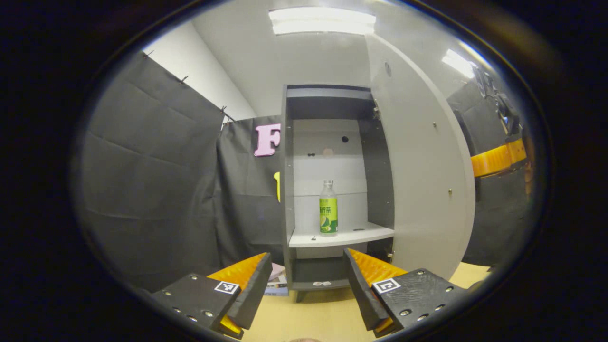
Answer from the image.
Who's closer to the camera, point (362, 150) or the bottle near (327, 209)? the bottle near (327, 209)
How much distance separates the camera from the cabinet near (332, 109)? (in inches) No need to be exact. 27 inches
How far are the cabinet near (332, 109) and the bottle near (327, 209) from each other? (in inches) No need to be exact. 21 inches
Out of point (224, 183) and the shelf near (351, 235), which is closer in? the shelf near (351, 235)
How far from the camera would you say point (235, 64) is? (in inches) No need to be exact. 67 inches
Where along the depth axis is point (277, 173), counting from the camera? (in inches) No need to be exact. 48 inches
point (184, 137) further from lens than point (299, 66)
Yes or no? no
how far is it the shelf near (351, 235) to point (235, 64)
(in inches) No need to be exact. 113 inches
